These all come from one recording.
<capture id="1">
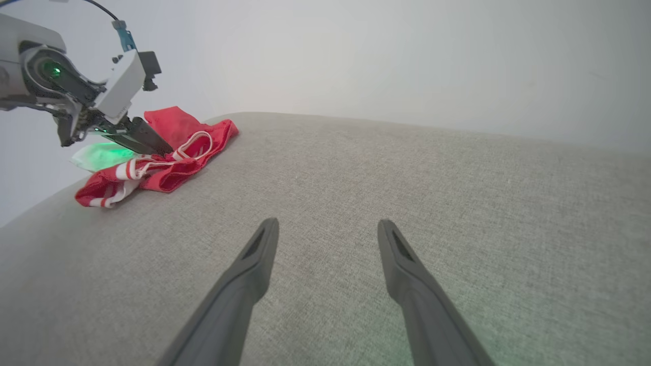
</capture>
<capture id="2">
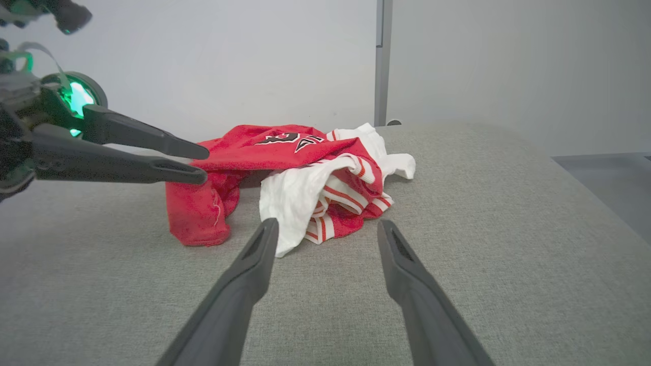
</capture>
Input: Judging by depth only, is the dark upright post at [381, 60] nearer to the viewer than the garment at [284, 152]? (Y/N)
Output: N
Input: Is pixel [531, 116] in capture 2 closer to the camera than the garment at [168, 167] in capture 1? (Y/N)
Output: N
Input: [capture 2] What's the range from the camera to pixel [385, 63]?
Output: 60.6 centimeters
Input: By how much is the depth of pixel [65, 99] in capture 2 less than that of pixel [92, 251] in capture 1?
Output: 3.7 centimeters
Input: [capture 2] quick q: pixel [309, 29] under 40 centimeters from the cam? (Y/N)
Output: N
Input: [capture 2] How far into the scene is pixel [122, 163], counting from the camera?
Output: 14.6 centimeters
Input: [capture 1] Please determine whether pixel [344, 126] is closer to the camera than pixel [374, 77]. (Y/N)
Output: Y
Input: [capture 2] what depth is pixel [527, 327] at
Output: 18.1 centimeters
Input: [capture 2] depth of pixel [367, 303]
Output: 20.6 centimeters
